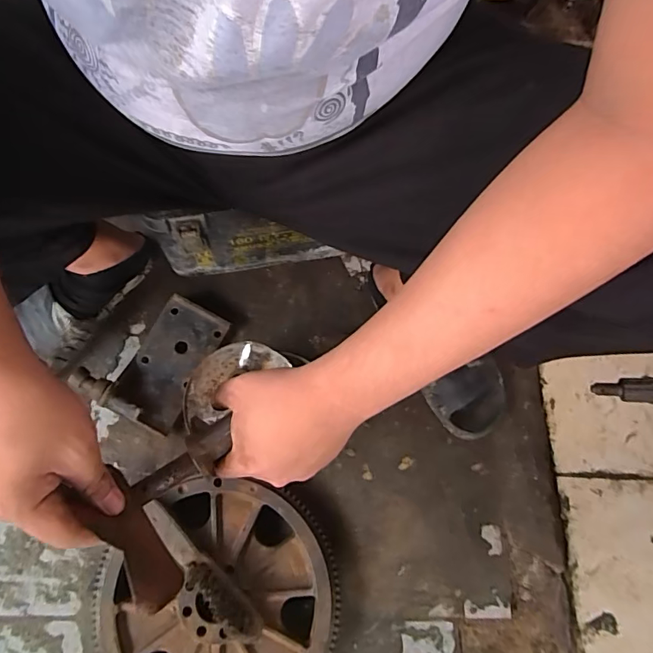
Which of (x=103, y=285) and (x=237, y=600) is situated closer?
(x=237, y=600)

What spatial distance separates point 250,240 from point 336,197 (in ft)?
0.900

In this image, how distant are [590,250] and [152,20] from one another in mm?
272

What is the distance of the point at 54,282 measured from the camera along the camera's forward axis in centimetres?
61.5

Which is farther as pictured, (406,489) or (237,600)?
(406,489)

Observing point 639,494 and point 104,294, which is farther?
point 639,494

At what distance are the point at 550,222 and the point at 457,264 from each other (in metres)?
0.054

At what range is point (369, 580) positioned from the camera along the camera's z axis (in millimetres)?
667

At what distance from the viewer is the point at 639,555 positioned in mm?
710

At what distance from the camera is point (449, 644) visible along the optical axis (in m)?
0.654

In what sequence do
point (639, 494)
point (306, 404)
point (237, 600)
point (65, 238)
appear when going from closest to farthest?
point (306, 404), point (65, 238), point (237, 600), point (639, 494)

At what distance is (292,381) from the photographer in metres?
0.349

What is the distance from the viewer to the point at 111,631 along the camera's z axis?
56.8cm

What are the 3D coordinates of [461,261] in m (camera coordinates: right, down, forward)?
(0.080, -0.042, 0.286)

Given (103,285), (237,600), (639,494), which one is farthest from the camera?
(639,494)

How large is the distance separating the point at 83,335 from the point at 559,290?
25.85 inches

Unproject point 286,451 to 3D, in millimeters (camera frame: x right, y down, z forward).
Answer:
(-33, 93, 351)

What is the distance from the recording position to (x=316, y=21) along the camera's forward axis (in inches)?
8.39

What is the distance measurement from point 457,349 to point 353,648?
1.733 ft

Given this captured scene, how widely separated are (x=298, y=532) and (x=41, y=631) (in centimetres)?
36.4

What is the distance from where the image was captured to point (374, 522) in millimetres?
691

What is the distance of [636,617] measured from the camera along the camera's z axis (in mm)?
687

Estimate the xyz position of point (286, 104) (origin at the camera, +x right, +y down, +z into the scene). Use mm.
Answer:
(-30, -161, 314)
